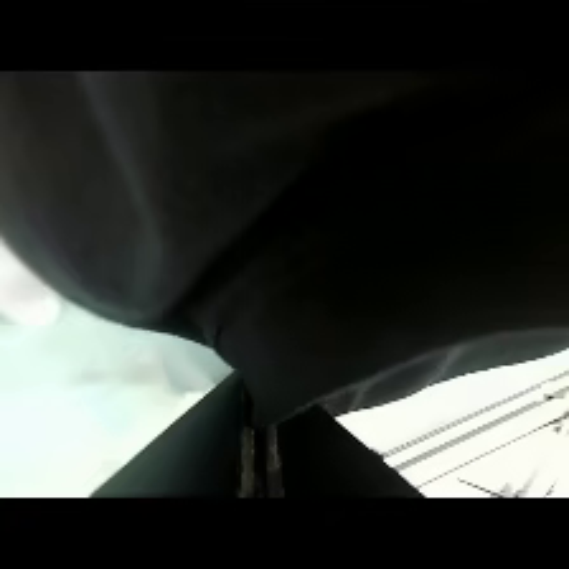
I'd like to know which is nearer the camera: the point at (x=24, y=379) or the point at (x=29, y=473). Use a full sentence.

Of the point at (x=24, y=379) and the point at (x=29, y=473), the lower depth value goes to the point at (x=24, y=379).

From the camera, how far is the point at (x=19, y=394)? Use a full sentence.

The estimated depth of the point at (x=19, y=394) from the camera is 14.3 centimetres.

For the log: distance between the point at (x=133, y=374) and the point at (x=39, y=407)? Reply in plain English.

Straight-line distance, the point at (x=133, y=374) to the point at (x=39, y=407): 2.4 centimetres.

